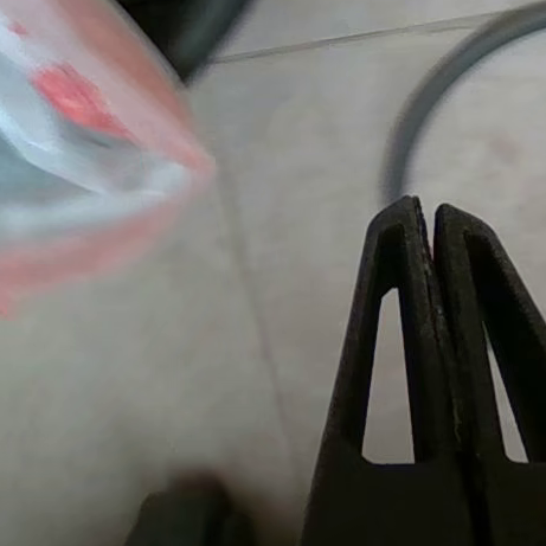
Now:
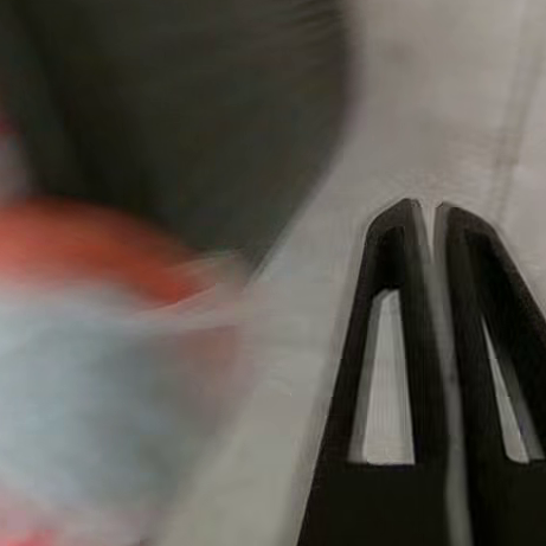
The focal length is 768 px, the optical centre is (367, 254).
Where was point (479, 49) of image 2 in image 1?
out of view
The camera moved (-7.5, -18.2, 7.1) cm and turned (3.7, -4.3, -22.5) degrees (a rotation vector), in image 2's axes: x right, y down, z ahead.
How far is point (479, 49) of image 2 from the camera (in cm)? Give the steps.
Same point in image 1: out of view, so can't triangulate
Depth ≈ 35.4 cm
